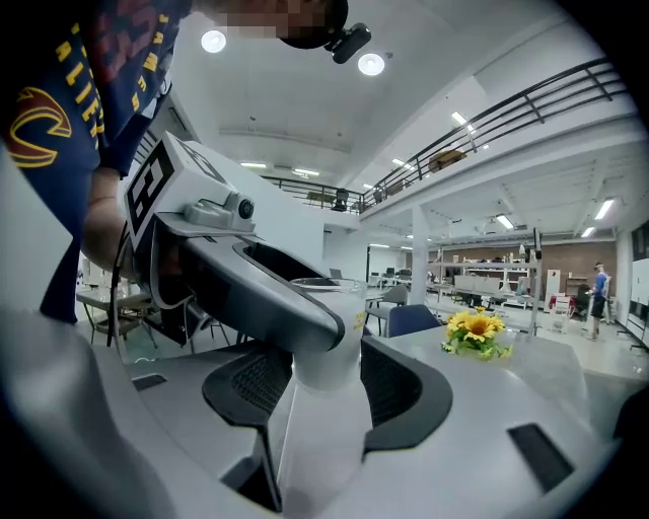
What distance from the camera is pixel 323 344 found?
0.285 ft

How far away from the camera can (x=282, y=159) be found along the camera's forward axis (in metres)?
5.810

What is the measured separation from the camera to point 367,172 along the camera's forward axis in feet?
18.164

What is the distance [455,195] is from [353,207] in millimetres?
3339

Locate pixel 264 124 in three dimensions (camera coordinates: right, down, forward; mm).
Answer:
(-2072, -4661, 3996)

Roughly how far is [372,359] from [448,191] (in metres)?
3.252

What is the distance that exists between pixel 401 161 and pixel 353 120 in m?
2.244

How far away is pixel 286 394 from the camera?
0.268 meters

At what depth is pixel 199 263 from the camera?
0.273ft

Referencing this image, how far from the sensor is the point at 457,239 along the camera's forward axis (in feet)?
7.030

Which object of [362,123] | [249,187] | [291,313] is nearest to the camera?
[291,313]

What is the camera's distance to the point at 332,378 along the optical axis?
0.221 ft

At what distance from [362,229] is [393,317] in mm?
4709

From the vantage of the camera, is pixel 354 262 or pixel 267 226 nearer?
pixel 267 226

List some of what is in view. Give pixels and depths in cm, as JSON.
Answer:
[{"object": "cup", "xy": [331, 367], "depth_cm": 6.7}]

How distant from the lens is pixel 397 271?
6068 millimetres

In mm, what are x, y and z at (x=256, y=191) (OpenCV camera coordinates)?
(-1192, -1203, 2392)

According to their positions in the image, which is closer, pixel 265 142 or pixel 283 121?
pixel 283 121
